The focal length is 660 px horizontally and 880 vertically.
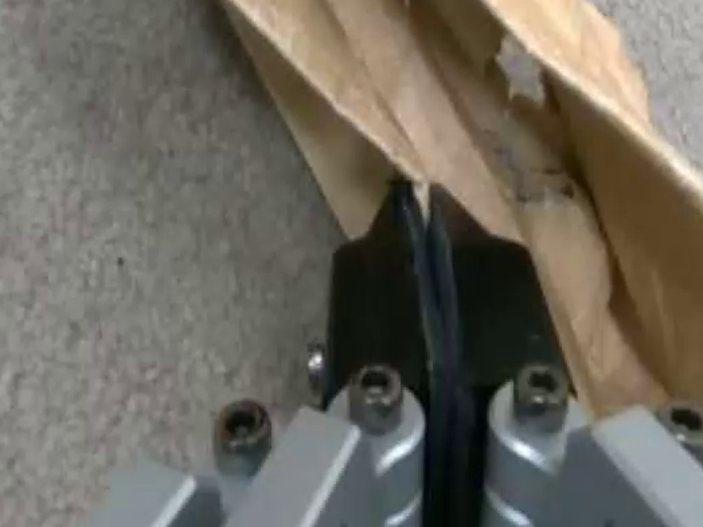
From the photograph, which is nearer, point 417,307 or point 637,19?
point 417,307

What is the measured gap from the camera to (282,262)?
0.140 metres

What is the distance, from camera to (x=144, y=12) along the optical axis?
0.136m

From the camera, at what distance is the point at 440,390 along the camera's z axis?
0.101 meters

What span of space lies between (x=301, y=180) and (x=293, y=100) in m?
0.013

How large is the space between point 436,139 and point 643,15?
3.34 inches

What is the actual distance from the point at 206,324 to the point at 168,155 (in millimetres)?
27

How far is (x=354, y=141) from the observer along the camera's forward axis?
144mm

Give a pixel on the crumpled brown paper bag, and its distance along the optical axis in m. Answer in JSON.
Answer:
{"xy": [448, 27], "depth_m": 0.143}

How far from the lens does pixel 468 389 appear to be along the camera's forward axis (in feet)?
0.329

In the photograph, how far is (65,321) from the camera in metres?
0.122

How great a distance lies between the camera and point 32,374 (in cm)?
11.9

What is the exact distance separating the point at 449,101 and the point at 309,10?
0.034m

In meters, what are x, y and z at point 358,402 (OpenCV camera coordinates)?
(0.001, 0.015, 0.094)

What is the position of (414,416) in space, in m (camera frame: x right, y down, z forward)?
(0.009, 0.017, 0.096)

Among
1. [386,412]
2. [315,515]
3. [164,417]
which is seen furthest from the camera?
[164,417]

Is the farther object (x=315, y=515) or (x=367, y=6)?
(x=367, y=6)

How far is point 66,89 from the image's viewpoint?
0.422 feet
